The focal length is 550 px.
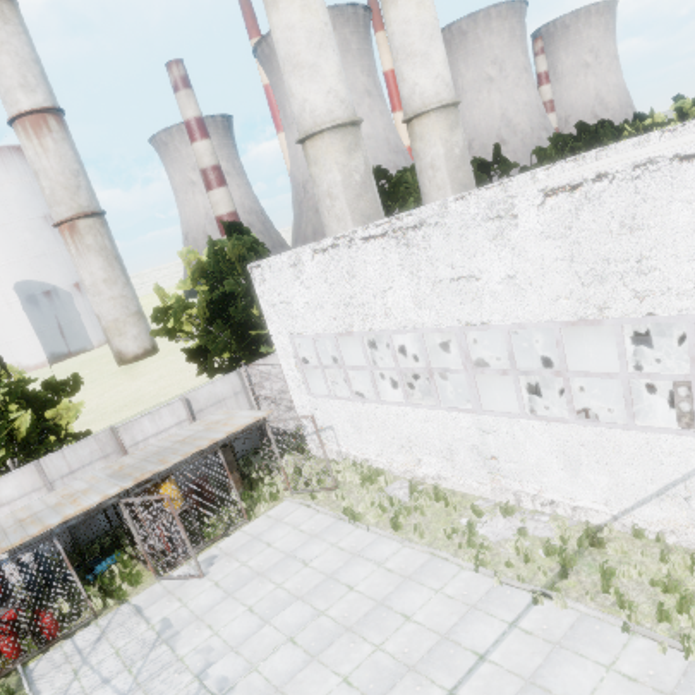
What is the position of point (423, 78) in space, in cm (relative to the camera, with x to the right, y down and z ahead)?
(364, -1286, 2817)

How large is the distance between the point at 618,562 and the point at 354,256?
33.9 feet

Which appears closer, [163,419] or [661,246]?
[661,246]

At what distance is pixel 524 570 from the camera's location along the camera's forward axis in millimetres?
12186

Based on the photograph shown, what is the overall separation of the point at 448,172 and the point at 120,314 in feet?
157

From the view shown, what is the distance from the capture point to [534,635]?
406 inches

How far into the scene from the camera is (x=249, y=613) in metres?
13.4

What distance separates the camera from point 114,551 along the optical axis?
18.8 meters

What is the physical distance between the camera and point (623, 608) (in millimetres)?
10296

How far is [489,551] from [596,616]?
3.14m

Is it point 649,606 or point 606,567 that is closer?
point 649,606

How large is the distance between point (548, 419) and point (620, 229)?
4.72m

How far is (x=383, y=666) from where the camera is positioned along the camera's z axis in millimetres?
10570

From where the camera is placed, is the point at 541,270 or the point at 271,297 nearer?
the point at 541,270

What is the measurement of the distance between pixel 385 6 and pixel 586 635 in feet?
93.4

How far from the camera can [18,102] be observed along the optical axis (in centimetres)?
5945

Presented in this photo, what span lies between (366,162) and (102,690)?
21.8 metres

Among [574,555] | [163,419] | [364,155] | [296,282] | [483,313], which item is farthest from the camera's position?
[364,155]

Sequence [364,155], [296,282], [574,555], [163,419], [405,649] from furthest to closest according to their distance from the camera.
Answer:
[364,155] > [163,419] > [296,282] > [574,555] > [405,649]

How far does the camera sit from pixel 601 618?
33.6 ft

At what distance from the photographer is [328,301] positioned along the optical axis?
17.9 m

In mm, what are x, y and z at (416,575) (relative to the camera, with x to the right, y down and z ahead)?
(1698, 5668, 13070)

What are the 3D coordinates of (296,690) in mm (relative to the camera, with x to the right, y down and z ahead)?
(-1057, 7053, 10570)
